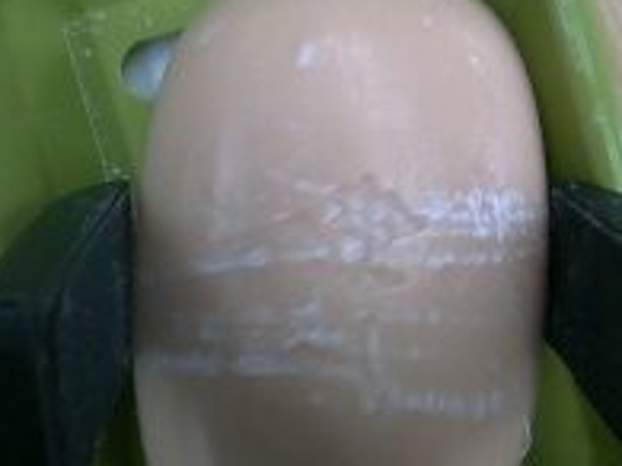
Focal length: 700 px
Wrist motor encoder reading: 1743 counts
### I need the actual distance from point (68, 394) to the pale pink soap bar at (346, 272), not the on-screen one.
Measured point to point, point (68, 394) and the pale pink soap bar at (346, 272) are 3.2 centimetres apart.

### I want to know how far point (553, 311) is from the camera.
The distance from the camera to point (553, 311) is 9.0 centimetres.

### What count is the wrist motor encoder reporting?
1743 counts

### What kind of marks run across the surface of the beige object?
It has rough, whitish scuffs and scratches running mostly sideways across it.

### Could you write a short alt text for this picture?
Close-up of a scuffed, rounded beige object between two dark gripper fingers, with green behind it.

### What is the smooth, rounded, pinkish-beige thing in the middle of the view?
It looks like a bar of soap, though its plain shape makes it hard to be certain.

